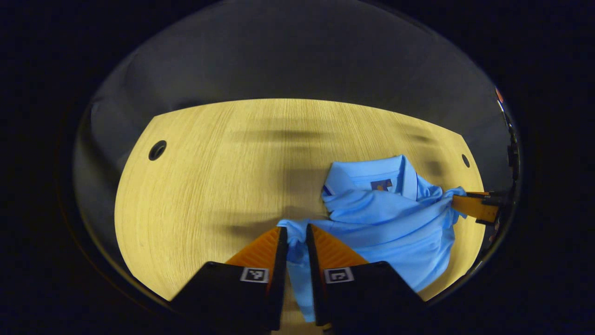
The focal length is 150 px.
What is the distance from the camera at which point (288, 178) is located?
0.699 feet

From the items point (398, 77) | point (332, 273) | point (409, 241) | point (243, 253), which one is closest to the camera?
point (332, 273)

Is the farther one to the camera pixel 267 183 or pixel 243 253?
pixel 267 183

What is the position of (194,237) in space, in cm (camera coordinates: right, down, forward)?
(-15.1, 11.1, 16.2)

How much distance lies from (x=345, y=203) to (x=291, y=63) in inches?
11.18

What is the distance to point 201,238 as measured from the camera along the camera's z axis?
16.2cm

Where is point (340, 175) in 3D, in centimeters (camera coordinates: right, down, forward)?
(6.2, 0.6, 20.5)

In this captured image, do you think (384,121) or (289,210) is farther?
(384,121)

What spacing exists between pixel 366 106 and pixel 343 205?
0.927ft

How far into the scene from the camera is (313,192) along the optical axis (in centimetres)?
20.3

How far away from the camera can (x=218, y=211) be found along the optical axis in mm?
186

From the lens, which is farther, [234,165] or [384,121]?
[384,121]

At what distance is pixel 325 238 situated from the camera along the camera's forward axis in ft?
0.358

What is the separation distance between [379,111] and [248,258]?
1.300ft

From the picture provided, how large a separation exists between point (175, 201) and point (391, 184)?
0.359 meters

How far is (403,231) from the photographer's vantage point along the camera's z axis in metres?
0.149

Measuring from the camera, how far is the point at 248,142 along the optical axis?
0.808 ft

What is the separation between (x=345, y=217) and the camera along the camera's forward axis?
6.82 inches

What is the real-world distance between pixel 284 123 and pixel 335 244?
243 mm

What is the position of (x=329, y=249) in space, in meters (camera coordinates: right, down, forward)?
(0.024, 0.064, 0.092)

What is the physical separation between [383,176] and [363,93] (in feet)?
0.696

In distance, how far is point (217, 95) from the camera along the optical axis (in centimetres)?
27.1

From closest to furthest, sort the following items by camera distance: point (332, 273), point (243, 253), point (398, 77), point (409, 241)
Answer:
point (332, 273) < point (243, 253) < point (409, 241) < point (398, 77)
